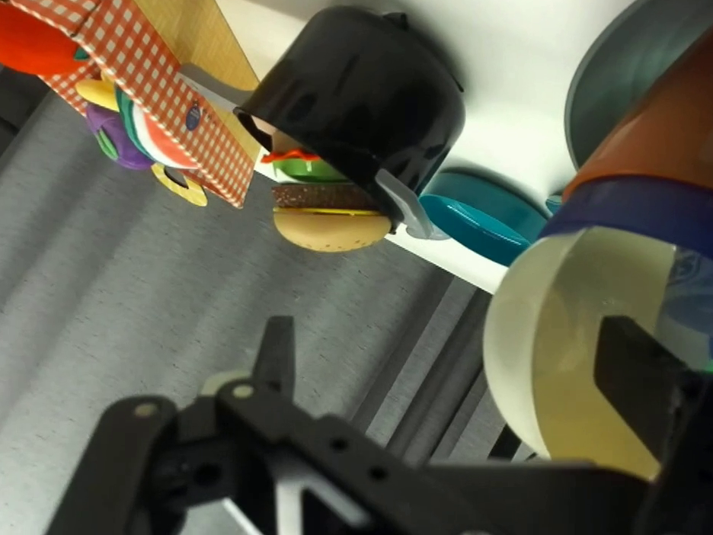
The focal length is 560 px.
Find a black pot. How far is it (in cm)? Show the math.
Position in the image: (357, 92)
Edge pixels: (288, 49), (444, 156)
Span in the image = √((444 - 288)² + (156 - 49)²) = 189 px
Real span ≈ 10.2 cm
Depth = focal length × real span / span in the image = 560 × 10.2 / 189 = 30.2 cm
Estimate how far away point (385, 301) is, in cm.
121.6
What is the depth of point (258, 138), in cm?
34.3
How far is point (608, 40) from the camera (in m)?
0.17
